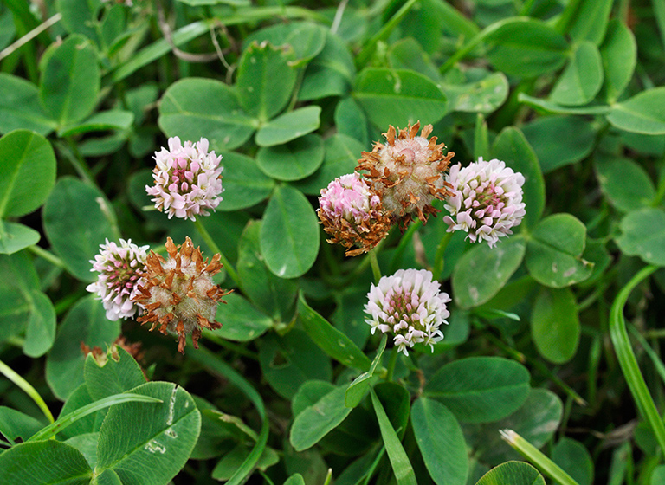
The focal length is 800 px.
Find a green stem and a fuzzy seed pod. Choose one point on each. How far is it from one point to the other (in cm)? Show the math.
Green stem: at (537, 457), depth ≈ 13.5 cm
Fuzzy seed pod: at (180, 292), depth ≈ 12.2 cm
Offset in the image plane ≈ 6.5 cm
Depth offset = 13.5 - 12.2 = 1.3 cm
Total distance = √(offset in the image plane² + depth offset²) = √(6.5² + 1.3²) = 6.6 cm
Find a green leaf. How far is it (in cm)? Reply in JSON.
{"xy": [88, 410], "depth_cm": 12.7}
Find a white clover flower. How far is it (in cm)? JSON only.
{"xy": [484, 200], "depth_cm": 12.5}
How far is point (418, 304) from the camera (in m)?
0.12
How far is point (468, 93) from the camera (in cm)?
17.1
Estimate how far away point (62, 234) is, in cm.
16.1
